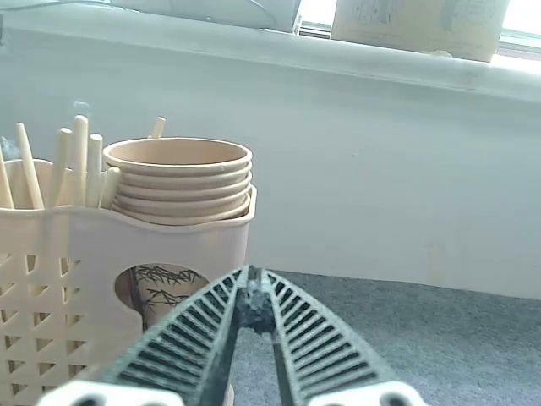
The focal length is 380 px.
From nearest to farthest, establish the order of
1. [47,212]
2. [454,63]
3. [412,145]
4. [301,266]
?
[47,212] < [454,63] < [412,145] < [301,266]

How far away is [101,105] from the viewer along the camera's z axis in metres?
0.435

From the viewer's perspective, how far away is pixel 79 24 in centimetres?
39.1

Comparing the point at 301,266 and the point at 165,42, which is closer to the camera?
the point at 165,42

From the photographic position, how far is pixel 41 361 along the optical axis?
19.7cm

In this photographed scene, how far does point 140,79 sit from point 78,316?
12.09 inches

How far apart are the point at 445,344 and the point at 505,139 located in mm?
235

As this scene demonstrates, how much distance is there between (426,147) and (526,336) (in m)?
0.228

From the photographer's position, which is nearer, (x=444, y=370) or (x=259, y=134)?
(x=444, y=370)

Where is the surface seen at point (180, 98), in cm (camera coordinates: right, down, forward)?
(-11.2, -11.8, 43.0)

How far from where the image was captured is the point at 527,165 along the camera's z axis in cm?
43.8

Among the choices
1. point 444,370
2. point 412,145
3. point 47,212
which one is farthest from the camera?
point 412,145

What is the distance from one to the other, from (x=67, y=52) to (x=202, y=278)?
364 mm

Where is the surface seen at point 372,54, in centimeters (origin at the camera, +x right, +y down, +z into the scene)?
(9.4, -15.2, 39.0)

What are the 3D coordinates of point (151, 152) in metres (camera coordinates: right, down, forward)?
(-0.075, -0.030, 0.223)

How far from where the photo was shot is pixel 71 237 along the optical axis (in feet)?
0.572

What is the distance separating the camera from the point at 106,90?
0.430 metres

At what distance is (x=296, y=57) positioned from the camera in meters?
0.398

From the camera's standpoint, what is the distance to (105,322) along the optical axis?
0.192 m

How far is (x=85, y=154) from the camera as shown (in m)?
0.165

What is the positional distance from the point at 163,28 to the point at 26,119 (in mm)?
199

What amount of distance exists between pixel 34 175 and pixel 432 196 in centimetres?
39.8

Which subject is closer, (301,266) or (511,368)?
(511,368)
